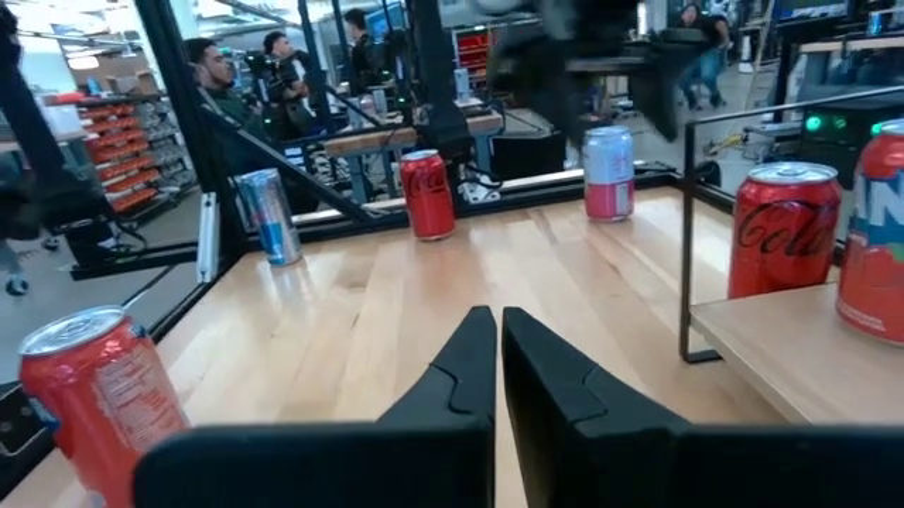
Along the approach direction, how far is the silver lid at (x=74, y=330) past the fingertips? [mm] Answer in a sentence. The along-axis distance from the fingertips to the silver lid at (x=74, y=330) works out to 135 millimetres.
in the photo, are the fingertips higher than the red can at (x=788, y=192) No.
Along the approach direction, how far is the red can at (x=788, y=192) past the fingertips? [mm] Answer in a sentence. The along-axis distance from the fingertips to the red can at (x=788, y=192) works out to 216 millimetres.
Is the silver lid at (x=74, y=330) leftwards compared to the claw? yes
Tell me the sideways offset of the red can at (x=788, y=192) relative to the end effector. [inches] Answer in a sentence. The lateral offset of the red can at (x=788, y=192) from the gripper fingertips is 9 inches right.
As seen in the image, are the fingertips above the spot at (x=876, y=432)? Yes.
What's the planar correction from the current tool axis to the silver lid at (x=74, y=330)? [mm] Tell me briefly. Shift 233 millimetres left and 80 millimetres down.
